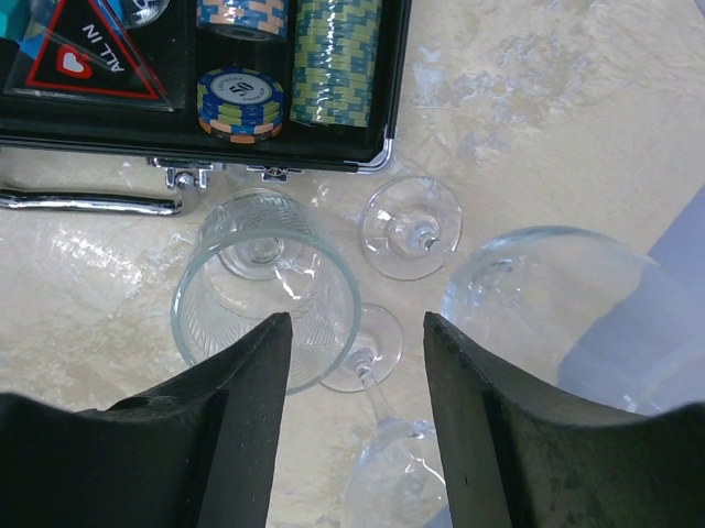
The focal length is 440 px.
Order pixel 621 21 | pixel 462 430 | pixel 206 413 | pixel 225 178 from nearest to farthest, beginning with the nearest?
pixel 206 413 < pixel 462 430 < pixel 225 178 < pixel 621 21

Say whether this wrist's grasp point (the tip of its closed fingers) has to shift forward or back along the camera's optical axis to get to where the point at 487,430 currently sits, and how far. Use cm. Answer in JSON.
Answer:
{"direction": "back", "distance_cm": 7.4}

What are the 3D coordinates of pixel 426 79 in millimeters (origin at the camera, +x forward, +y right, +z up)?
(251, 38, 111)

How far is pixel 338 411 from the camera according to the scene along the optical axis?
0.32m

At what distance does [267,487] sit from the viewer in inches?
4.42

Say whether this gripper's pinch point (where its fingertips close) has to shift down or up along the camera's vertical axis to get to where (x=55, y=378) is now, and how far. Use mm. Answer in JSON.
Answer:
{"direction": "down", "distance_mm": 47}

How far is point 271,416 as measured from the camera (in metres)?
0.12

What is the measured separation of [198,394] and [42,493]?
4.0 centimetres

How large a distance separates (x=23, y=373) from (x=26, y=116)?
0.509 ft

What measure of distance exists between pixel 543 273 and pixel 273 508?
27.6 cm

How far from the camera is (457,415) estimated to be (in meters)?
0.10

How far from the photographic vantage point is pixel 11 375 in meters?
0.25

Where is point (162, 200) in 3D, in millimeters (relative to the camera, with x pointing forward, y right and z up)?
(232, -107, 38)

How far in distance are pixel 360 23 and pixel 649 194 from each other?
0.26m

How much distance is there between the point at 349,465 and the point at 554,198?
254 mm

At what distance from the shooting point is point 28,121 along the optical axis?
0.18 metres

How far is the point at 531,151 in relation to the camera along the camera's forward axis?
28.4cm

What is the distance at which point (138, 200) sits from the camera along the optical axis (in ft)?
0.75

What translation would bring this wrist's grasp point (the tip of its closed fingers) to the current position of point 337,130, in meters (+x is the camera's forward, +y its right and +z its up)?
(0.063, -0.010, 0.087)

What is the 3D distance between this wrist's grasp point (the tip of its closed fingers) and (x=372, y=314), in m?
0.15

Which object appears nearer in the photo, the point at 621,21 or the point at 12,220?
the point at 12,220

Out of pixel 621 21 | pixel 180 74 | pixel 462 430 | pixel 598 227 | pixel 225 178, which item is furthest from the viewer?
pixel 598 227

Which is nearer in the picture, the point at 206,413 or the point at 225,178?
the point at 206,413

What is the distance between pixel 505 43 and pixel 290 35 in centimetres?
13.2

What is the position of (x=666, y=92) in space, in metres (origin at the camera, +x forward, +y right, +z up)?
(0.294, 0.210, 0.123)

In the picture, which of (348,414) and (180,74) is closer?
(180,74)

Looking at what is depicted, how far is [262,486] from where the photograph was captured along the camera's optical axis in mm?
106
